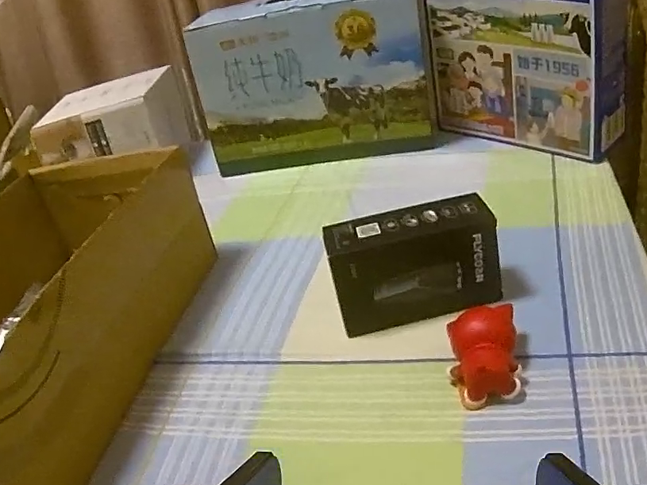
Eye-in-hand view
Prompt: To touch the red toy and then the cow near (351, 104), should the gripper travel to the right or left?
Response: left

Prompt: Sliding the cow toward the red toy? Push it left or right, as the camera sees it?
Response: right

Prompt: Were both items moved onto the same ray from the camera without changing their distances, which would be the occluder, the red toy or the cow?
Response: the red toy

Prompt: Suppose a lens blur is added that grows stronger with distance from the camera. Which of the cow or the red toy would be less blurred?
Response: the red toy

